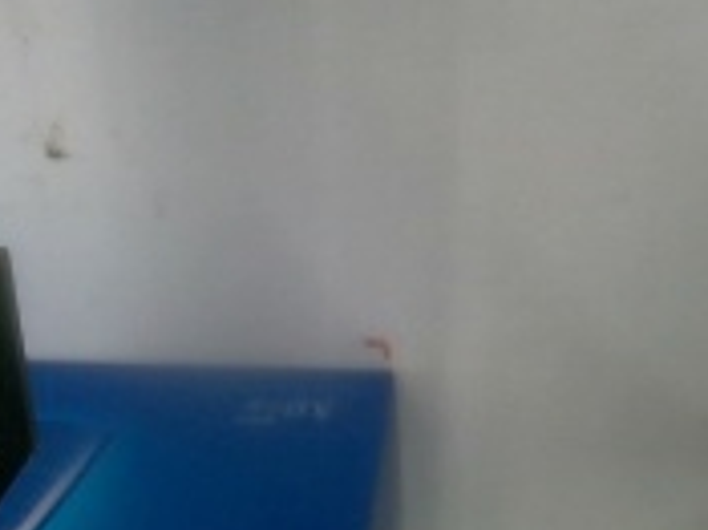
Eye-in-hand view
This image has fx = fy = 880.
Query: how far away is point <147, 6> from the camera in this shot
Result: 287 millimeters.
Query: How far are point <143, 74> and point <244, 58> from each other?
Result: 36 millimeters.
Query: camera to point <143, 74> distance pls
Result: 297 millimeters.
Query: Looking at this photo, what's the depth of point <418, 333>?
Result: 324 millimeters.
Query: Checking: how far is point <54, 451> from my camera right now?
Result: 294 millimeters.
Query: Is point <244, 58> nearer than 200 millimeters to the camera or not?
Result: Nope.
